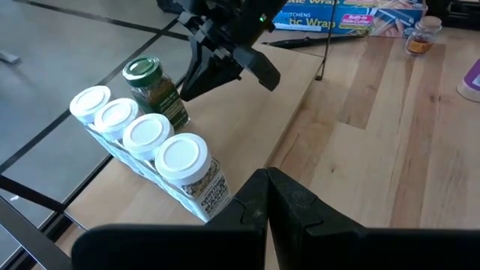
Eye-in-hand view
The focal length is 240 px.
Is the green lid's width under 3cm? Answer yes or no. -> no
the depth at the green lid? Measure in centimeters. Number only. -> 27.7
